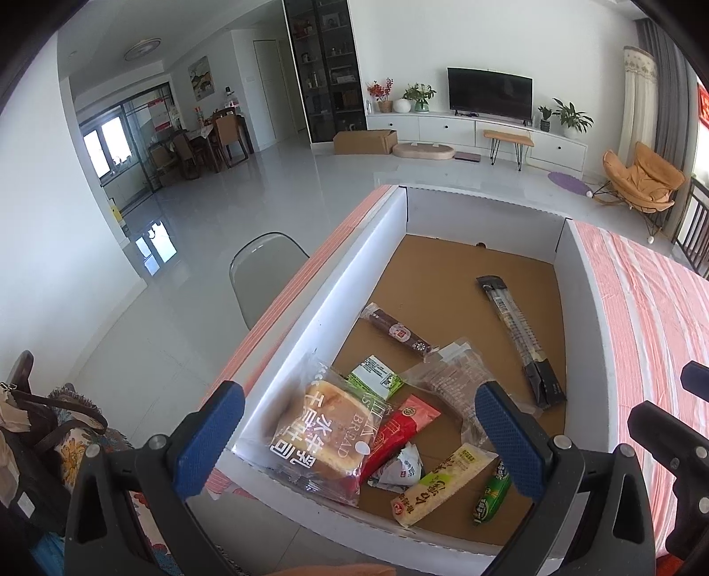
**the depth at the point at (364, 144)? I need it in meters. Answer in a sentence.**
Seen from the camera, the point at (364, 144) lies at a depth of 2.484 meters.

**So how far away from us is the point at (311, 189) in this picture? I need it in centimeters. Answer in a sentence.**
Seen from the camera, the point at (311, 189) lies at a depth of 213.4 centimeters.

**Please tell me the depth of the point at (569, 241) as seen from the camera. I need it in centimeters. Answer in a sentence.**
The distance between the lens and the point at (569, 241) is 31.1 centimeters.

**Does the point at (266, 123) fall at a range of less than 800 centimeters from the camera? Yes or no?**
yes

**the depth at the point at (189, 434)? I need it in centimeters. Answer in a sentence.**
Looking through the camera, the point at (189, 434) is about 6.4 centimeters away.

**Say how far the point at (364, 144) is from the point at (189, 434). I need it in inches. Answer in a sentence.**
A string stretched from the point at (364, 144) to the point at (189, 434) would measure 116.5 inches.

